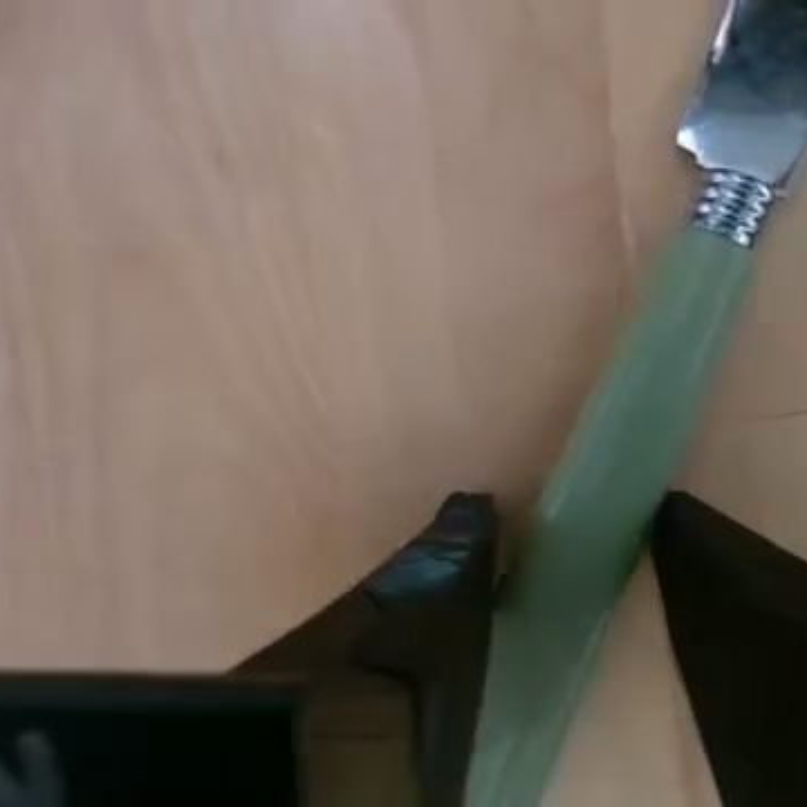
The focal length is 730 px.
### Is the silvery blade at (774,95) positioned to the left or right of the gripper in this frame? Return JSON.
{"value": "right"}

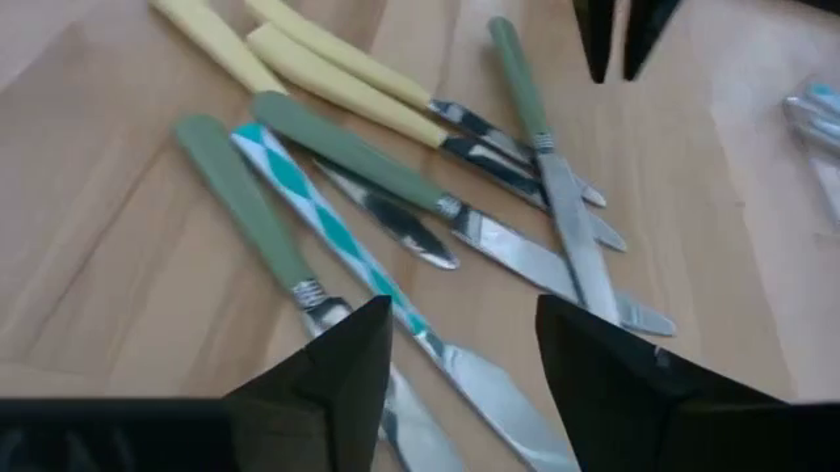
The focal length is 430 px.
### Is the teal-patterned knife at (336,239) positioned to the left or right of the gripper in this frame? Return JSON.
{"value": "left"}

